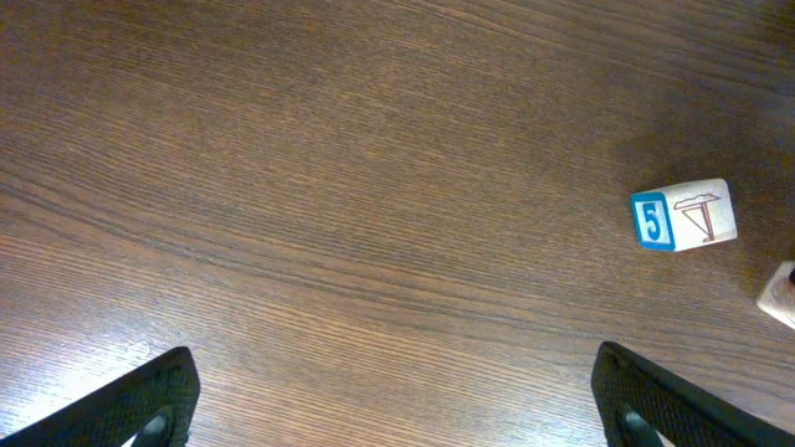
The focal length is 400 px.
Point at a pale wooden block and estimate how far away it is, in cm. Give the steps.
Location: (683, 211)
Edges: (677, 184), (690, 247)
Apparent span = √((690 − 677)² + (247 − 184)²) = 64 px
True span ≈ 3.1 cm
Depth = focal length × true span ÷ apparent span = 400 × 3.1 ÷ 64 = 19.4 cm
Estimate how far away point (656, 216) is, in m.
0.203
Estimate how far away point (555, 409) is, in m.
0.225
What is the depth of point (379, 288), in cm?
22.5
